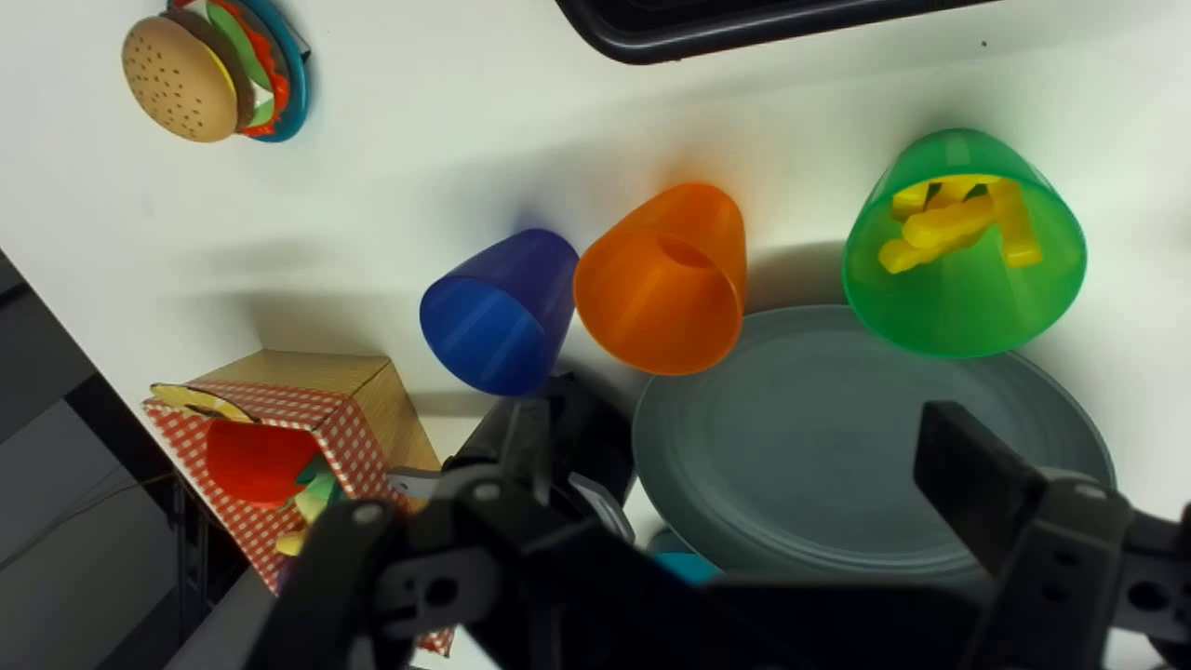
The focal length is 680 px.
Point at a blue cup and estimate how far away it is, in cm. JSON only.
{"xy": [492, 325], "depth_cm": 41.9}
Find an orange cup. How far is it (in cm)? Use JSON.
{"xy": [664, 298], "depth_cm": 35.9}
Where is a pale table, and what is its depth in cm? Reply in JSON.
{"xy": [400, 130], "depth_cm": 40.3}
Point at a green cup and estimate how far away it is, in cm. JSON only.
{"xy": [967, 302], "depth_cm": 27.9}
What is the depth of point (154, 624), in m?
2.335
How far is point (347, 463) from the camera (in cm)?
47.6
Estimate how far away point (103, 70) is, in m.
0.459
